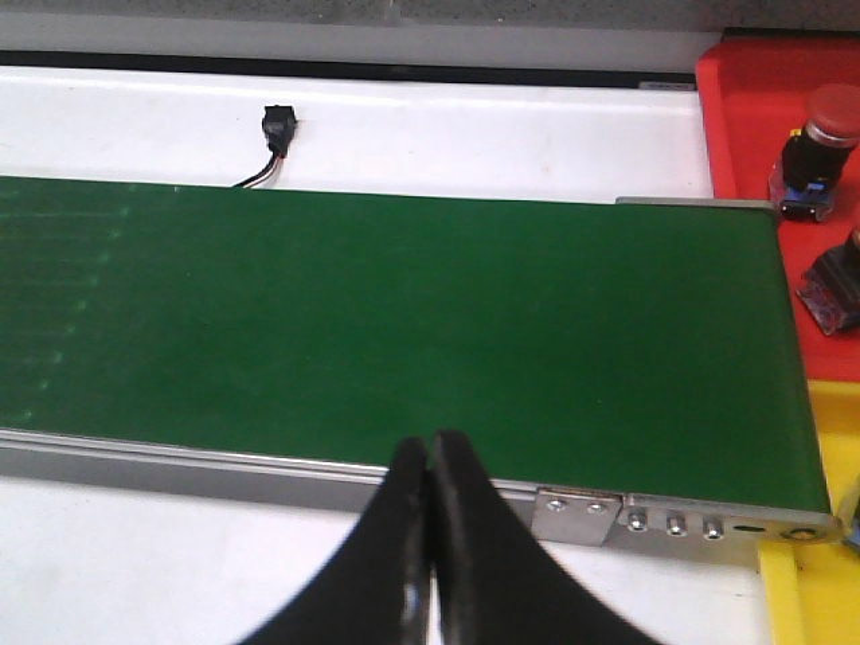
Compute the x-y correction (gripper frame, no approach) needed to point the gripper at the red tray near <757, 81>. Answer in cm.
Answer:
22.1 centimeters right, 5.5 centimeters up.
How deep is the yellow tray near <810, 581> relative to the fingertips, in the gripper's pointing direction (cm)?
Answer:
14.1 centimeters.
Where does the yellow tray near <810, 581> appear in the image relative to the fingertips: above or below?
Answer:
Below.
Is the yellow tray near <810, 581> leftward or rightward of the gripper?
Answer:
Right.
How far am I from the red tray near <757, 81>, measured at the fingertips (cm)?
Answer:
45.0 centimeters.
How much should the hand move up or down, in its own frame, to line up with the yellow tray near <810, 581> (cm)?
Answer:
14.9 centimeters down.
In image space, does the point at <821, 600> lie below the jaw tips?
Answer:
Yes.
